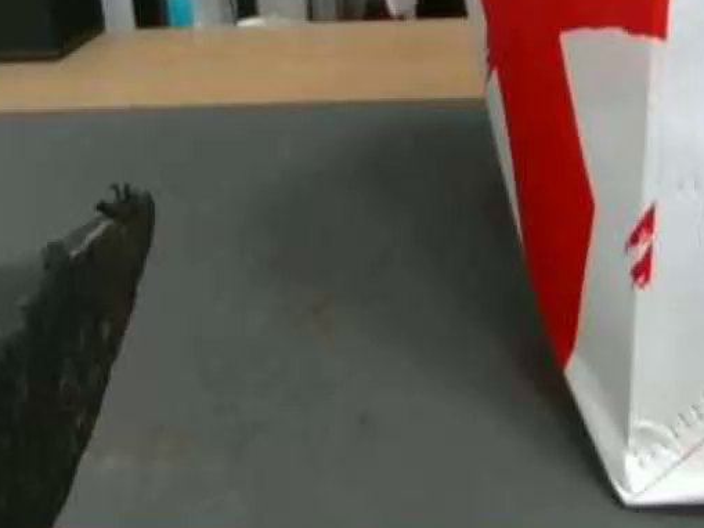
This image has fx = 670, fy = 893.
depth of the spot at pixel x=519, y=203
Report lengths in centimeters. 28.7 centimeters, roughly.
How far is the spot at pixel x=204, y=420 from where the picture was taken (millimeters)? It's roughly 307 millimeters from the lens.
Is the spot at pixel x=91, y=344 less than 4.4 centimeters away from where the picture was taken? No
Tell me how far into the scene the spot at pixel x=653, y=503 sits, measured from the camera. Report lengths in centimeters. It's about 24.9 centimeters away.
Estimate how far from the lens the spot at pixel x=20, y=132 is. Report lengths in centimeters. Looks like 59.6 centimeters.
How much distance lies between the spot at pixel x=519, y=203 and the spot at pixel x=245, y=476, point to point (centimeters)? Around 14.3 centimeters, point to point.
